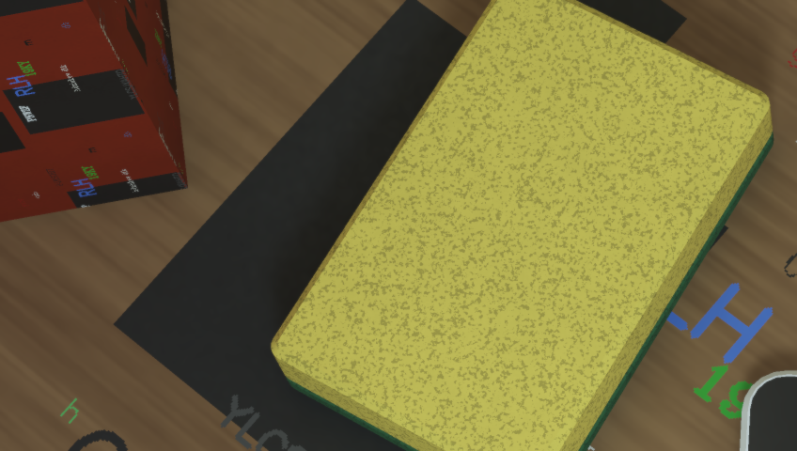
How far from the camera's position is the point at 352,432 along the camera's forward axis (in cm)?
77.7

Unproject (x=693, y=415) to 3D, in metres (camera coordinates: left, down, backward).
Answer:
(-0.069, 0.044, -0.766)

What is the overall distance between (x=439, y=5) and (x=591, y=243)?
8.8 centimetres

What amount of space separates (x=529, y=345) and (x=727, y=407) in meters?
0.051

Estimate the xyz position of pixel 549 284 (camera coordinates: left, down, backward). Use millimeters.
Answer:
(-35, 14, -757)

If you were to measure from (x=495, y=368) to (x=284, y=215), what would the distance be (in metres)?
0.078

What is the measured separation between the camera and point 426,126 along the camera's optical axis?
0.777m

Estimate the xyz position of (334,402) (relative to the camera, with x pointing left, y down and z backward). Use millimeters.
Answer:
(15, 41, -771)

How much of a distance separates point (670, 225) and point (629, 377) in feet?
0.125

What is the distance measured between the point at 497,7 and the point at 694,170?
64mm

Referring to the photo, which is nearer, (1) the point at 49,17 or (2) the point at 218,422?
(1) the point at 49,17

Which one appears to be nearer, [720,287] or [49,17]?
[49,17]

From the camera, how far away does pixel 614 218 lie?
0.761m

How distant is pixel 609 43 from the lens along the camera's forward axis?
2.552 feet

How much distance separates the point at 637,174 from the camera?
0.764 meters

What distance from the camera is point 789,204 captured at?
0.782 m

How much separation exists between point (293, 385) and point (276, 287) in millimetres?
28

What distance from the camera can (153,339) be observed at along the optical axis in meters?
0.794

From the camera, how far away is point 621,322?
75.1 cm

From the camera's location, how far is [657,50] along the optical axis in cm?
77.5
